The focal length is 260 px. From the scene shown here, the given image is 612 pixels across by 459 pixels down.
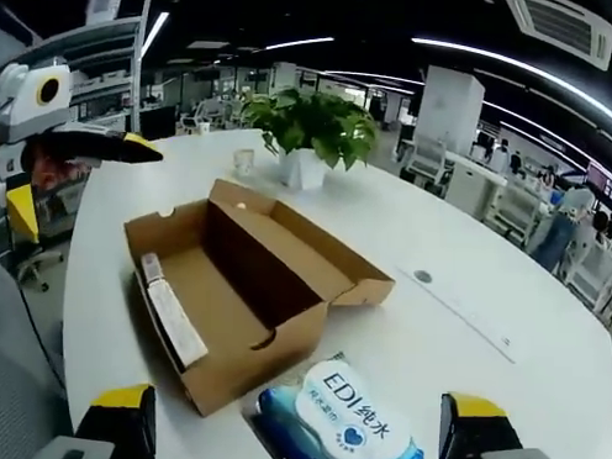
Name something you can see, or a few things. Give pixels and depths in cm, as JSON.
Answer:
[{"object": "open cardboard shoe box", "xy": [236, 288], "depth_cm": 36.4}, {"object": "white desk", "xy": [485, 251], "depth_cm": 63.1}]

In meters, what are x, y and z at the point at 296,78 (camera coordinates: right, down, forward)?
(-0.211, -4.059, 6.097)

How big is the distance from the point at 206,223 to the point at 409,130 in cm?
547.3

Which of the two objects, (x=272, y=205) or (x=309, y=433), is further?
(x=272, y=205)

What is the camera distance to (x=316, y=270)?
0.403 meters

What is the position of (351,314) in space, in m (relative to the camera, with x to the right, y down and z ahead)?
(0.065, 0.120, 0.355)

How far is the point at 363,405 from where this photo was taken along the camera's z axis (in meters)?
0.174

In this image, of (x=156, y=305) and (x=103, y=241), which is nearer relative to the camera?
(x=156, y=305)

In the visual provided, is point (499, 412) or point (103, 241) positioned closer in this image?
point (499, 412)

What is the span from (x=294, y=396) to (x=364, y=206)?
0.609 meters

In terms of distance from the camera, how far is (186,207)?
0.399 meters

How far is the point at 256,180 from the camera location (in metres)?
0.793

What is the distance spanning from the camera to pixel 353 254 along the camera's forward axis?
408 millimetres

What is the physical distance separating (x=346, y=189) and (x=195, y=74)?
637.8 cm

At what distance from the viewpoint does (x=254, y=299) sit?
345 millimetres

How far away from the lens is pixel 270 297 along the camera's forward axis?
0.317m

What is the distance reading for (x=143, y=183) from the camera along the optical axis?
2.347 feet

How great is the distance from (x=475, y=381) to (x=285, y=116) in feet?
2.313
